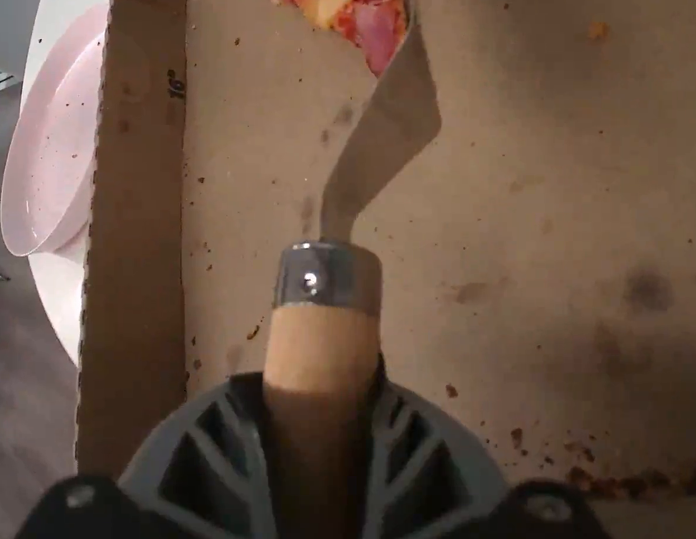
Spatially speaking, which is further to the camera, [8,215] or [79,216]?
[8,215]

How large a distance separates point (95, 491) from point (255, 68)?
0.724 ft

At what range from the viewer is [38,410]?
83.04 inches

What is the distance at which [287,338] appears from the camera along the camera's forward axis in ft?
0.356

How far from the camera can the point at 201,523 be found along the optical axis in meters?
0.077

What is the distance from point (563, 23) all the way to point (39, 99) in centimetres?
42.5

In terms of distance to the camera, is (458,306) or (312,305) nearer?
(312,305)

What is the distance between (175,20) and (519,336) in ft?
0.871

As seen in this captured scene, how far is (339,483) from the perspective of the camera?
0.102m

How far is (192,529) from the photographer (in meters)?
0.075

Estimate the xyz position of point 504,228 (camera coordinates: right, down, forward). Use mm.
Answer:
(44, -11, 162)

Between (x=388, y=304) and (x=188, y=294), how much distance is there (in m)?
0.113

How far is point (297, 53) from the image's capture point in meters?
0.240

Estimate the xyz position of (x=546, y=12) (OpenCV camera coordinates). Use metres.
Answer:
(0.060, -0.076, 0.164)

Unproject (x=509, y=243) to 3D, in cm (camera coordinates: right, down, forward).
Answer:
(4.5, -0.7, 15.9)

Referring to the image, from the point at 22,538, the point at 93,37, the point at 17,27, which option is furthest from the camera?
the point at 17,27

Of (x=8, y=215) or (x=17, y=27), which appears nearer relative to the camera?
(x=8, y=215)

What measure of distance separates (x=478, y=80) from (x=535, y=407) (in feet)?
0.324

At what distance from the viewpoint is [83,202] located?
33.4 cm

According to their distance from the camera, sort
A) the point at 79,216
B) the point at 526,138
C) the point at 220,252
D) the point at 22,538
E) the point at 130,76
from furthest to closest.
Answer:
the point at 79,216, the point at 130,76, the point at 220,252, the point at 526,138, the point at 22,538

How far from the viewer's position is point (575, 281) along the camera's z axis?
0.479ft

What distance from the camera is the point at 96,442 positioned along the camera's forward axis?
0.710ft

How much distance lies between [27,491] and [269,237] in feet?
7.637
